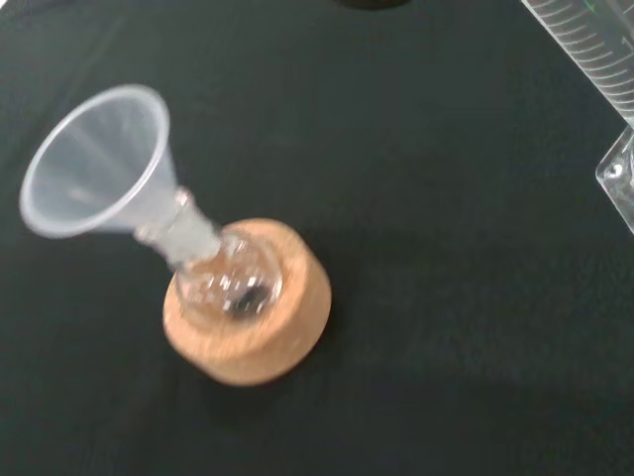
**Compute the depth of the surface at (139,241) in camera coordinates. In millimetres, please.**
380 mm

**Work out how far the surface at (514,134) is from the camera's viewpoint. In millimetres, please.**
317 mm

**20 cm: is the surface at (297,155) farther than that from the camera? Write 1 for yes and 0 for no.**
1

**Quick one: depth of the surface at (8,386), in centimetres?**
35.2 cm

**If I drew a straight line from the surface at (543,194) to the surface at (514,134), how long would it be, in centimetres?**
4.4 cm

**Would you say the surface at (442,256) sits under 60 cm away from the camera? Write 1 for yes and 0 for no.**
1

